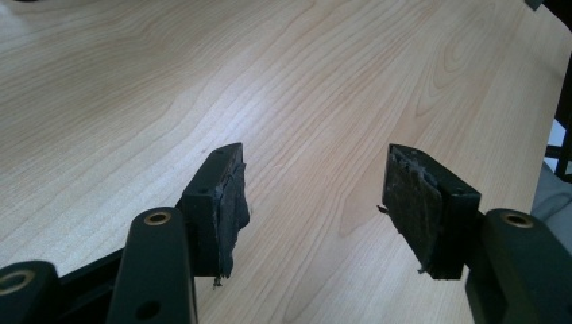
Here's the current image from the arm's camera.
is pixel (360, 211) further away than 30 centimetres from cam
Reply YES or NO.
NO

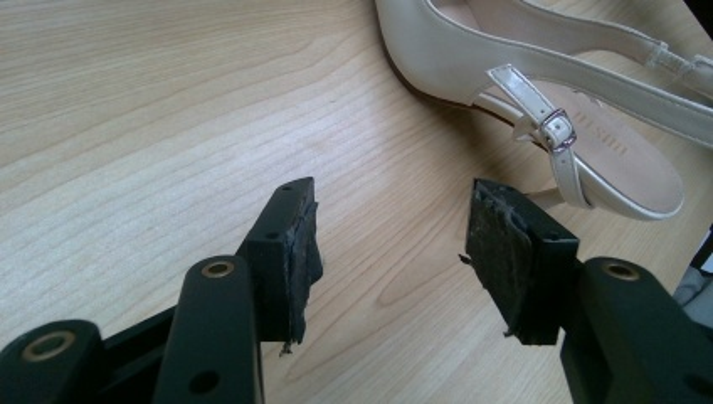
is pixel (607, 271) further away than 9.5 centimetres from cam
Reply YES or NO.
NO

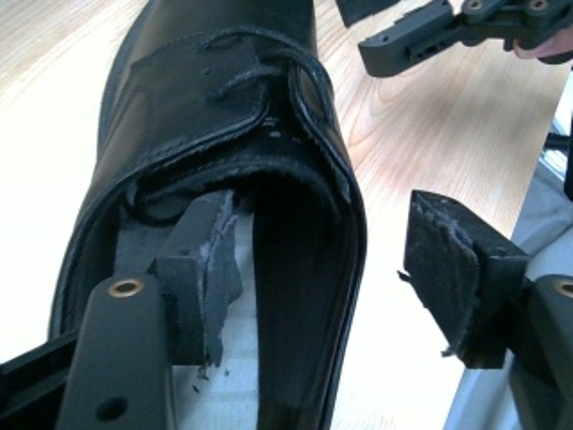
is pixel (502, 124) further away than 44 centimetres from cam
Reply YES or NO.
NO

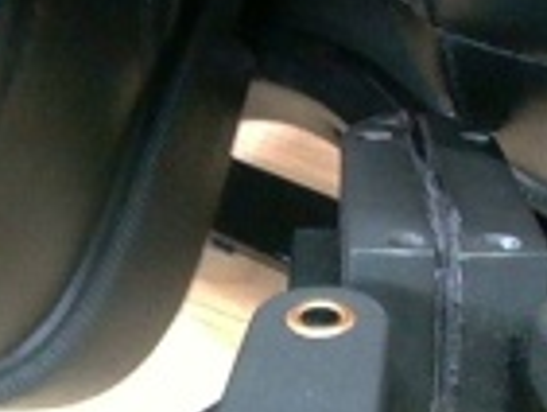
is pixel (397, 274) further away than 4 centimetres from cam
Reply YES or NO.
YES

